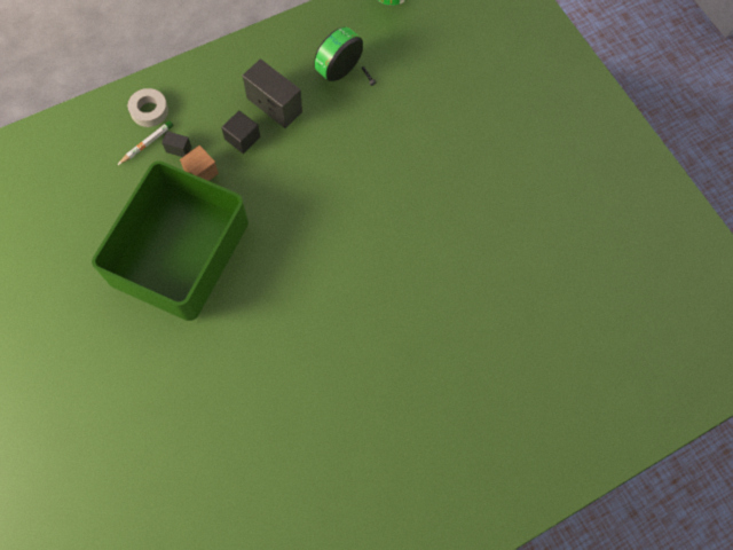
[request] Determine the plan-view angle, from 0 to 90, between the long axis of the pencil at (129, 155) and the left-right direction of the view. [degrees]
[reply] 45
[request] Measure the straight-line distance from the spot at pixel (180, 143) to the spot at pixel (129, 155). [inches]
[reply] 3.3
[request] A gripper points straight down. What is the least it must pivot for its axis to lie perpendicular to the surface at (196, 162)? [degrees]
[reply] 0
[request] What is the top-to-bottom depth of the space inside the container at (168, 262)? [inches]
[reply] 2.8
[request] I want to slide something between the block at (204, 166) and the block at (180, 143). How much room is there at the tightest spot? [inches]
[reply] 0.6
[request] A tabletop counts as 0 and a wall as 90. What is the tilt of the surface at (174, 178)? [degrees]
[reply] 90
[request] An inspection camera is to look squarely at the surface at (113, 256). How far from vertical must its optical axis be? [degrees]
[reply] 90
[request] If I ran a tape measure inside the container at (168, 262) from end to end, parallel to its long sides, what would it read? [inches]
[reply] 6.9
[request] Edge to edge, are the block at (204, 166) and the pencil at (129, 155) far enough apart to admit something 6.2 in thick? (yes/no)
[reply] no
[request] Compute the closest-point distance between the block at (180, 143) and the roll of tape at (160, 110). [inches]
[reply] 1.5
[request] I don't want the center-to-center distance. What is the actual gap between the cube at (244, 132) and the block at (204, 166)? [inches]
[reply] 1.8
